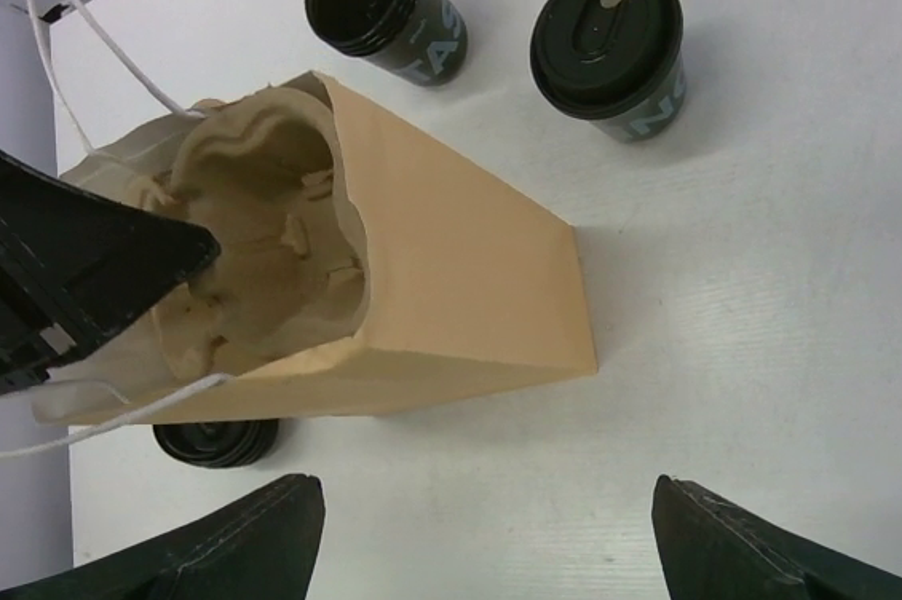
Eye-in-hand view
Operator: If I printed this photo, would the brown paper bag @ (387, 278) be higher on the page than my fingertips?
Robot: Yes.
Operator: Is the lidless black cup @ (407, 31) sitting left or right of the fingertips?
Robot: Confirmed: left.
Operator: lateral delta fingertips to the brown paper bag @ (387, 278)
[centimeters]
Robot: It's 3.6 centimeters to the left.
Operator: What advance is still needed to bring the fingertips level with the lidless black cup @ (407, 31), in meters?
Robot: 0.378 meters more.
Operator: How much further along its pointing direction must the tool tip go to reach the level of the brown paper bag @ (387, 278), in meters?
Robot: 0.101 meters ahead.
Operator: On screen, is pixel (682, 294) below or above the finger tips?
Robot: Pixel (682, 294) appears above the finger tips in the image.
